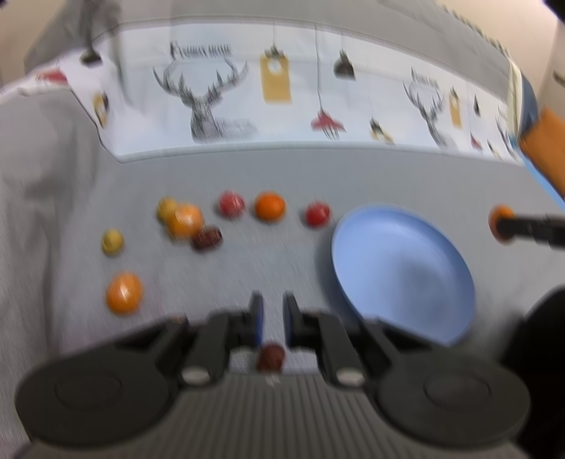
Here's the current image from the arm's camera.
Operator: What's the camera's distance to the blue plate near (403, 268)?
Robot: Maybe 29.7 centimeters.
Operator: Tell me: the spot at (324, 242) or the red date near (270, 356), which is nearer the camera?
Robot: The red date near (270, 356) is in front.
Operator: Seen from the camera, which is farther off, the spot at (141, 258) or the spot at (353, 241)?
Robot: The spot at (353, 241), it's more distant.
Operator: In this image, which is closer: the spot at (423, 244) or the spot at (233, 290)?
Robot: The spot at (233, 290).
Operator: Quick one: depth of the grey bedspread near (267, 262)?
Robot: 28.5 centimeters, roughly.
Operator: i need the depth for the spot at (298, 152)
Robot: 44.8 centimeters, roughly.
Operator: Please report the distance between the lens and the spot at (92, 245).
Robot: Approximately 25.6 centimeters.
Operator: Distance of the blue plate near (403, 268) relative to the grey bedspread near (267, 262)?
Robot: My estimate is 16.8 centimeters.
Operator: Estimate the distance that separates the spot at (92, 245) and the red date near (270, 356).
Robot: 23.6 centimeters
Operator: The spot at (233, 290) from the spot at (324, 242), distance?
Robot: About 12.6 centimeters, straight-line.
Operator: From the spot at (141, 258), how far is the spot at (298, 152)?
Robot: ~31.7 centimeters
